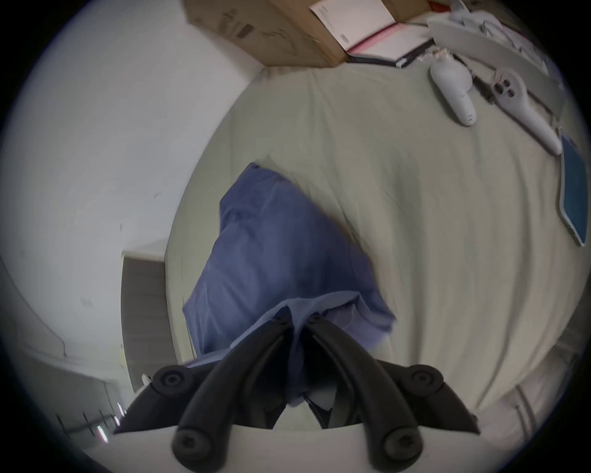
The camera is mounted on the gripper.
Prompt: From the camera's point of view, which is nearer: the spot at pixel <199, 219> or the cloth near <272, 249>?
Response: The cloth near <272, 249>

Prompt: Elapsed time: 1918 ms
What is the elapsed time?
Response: 1918 ms

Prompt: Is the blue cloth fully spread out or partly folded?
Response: Partly folded

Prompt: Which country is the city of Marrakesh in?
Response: Morocco

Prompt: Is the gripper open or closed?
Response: Closed

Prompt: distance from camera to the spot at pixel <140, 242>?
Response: 97.6 cm

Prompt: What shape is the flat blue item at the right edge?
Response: Rectangular

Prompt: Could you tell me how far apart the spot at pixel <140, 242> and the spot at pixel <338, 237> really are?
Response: 144.1 cm

